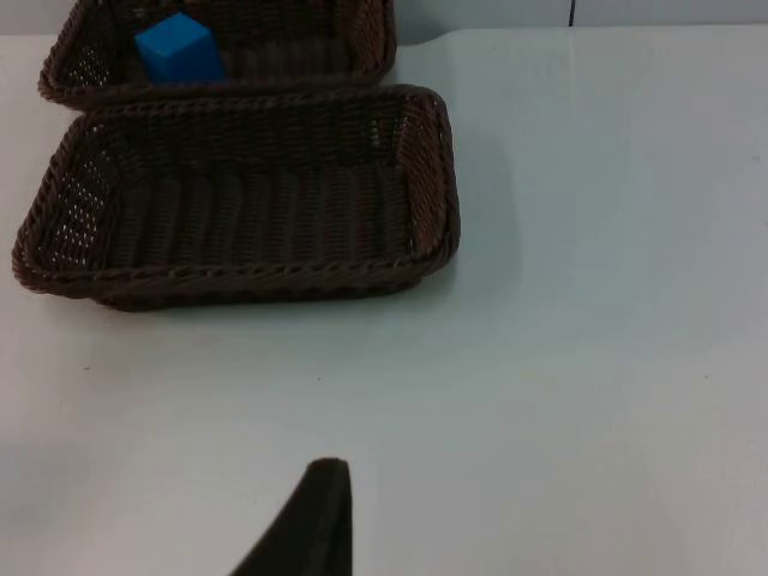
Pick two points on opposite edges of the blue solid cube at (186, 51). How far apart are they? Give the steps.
Actual size: about 6.2 cm
Edge pixels: (147, 67), (214, 41)
Apparent size = sqrt((214 - 147)^2 + (67 - 41)^2) = 72 px
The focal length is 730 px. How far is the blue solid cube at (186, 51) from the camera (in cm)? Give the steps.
Depth = focal length * actual size / apparent size = 730 * 6.2 / 72 = 62.9 cm
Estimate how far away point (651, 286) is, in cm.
49.6
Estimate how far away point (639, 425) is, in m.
0.429
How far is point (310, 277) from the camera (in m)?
0.454
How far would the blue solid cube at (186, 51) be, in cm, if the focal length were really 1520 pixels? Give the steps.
Depth = focal length * actual size / apparent size = 1520 * 6.2 / 72 = 130.9 cm
